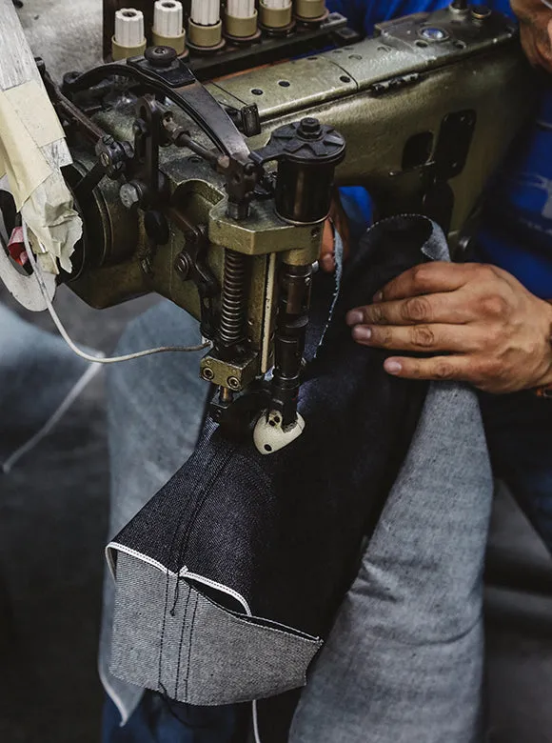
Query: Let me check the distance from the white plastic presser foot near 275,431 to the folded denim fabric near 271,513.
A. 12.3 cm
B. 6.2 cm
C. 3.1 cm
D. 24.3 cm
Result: B. 6.2 cm
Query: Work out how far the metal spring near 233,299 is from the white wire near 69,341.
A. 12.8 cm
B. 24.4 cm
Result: A. 12.8 cm
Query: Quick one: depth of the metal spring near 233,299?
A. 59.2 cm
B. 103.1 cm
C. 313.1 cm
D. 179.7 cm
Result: B. 103.1 cm
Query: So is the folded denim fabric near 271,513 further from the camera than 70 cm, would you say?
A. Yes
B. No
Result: A. Yes
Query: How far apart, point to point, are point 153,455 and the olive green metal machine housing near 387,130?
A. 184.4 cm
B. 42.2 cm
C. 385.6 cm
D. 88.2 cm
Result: B. 42.2 cm
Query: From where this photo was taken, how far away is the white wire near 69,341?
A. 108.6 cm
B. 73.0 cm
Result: A. 108.6 cm
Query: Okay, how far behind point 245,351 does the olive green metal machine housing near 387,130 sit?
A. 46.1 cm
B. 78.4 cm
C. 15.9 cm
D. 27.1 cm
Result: C. 15.9 cm
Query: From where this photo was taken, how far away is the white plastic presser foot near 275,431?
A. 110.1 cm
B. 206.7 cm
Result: A. 110.1 cm
